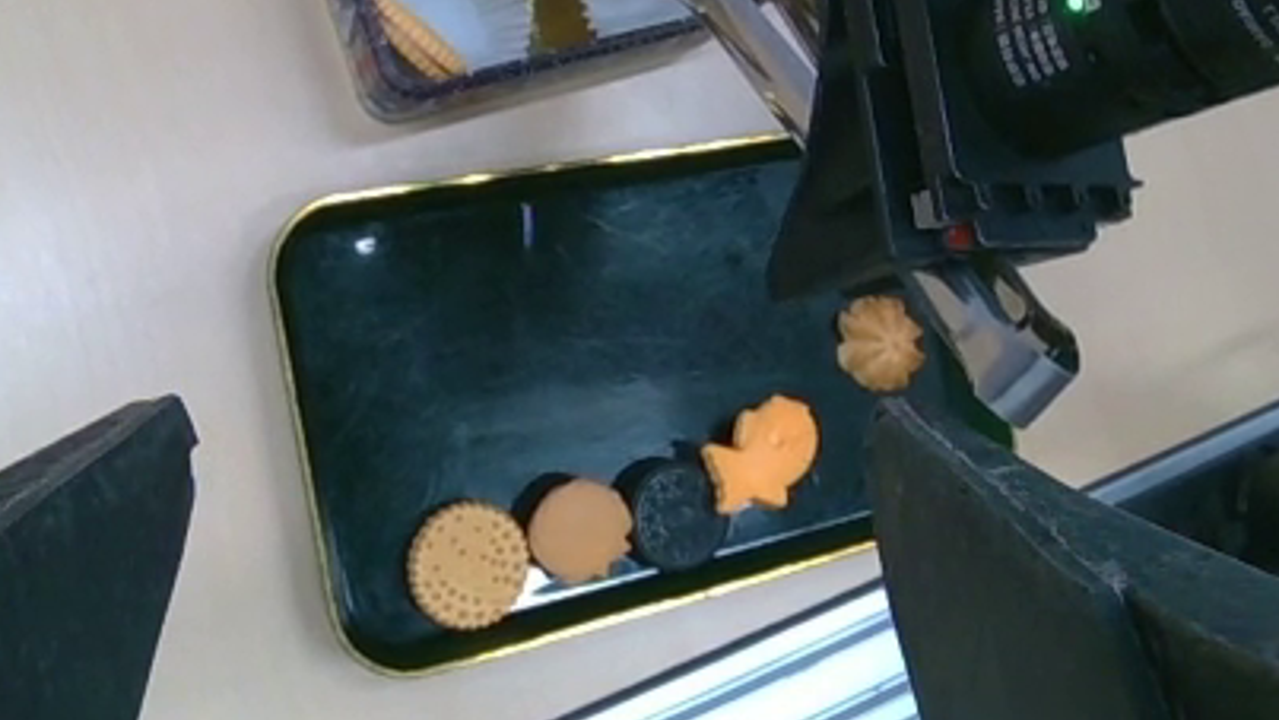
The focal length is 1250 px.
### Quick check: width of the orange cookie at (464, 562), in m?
0.047

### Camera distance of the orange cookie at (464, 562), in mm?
476

